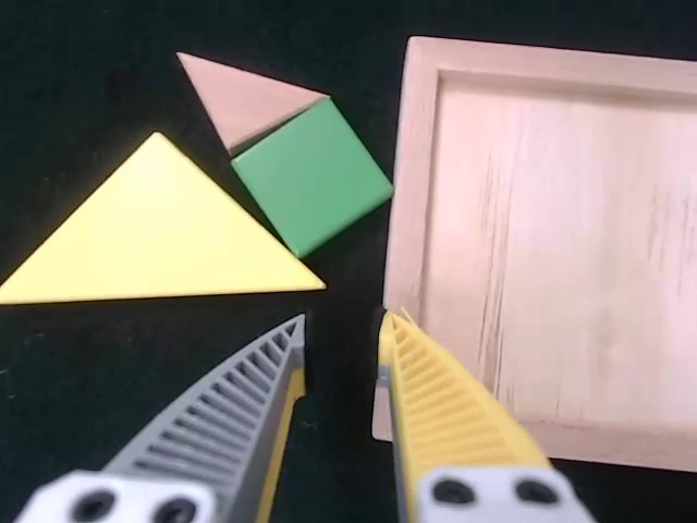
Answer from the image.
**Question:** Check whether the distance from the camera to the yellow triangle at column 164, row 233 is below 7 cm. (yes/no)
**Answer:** no

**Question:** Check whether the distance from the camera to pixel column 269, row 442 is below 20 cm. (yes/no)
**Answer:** yes

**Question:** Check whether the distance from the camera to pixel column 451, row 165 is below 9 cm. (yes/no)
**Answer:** no

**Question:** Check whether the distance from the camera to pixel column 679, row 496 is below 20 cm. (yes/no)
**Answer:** yes

